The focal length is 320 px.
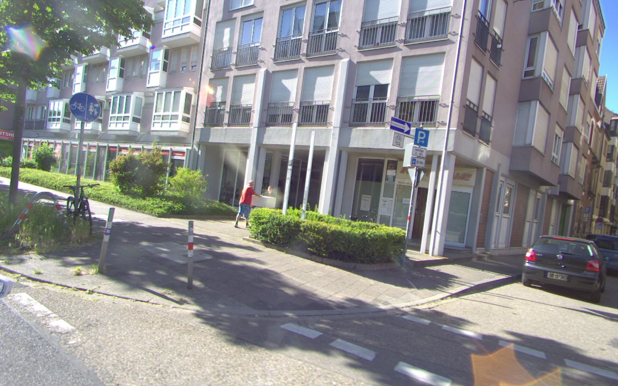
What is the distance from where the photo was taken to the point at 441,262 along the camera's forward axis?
9.61 metres

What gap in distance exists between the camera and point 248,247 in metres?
7.89

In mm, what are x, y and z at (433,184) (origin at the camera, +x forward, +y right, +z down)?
(10423, 4026, -547)

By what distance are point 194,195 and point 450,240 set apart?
1085 centimetres

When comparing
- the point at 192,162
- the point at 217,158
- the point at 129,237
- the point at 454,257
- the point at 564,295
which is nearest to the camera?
the point at 129,237

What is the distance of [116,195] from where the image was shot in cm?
1323

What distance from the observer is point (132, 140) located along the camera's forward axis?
2222 cm

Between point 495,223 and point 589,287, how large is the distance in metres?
5.56

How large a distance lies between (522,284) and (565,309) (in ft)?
7.91

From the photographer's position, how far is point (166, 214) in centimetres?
1096

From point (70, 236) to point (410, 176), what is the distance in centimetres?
1090

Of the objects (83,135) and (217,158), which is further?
(83,135)

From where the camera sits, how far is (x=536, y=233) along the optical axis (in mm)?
18625

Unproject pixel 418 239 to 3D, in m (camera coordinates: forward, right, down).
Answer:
(13.97, 4.76, 1.58)

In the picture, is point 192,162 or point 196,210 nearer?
point 196,210

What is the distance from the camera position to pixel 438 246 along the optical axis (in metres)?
10.2

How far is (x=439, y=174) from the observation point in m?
12.4

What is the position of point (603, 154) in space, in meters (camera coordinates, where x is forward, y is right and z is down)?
(34.35, 31.72, -4.87)

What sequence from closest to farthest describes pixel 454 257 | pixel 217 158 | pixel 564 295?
pixel 564 295, pixel 454 257, pixel 217 158

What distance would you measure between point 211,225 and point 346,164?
17.8 ft

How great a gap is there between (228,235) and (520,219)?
1465 cm

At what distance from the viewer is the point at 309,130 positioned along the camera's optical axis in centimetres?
1290

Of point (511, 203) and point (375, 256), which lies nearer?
point (375, 256)
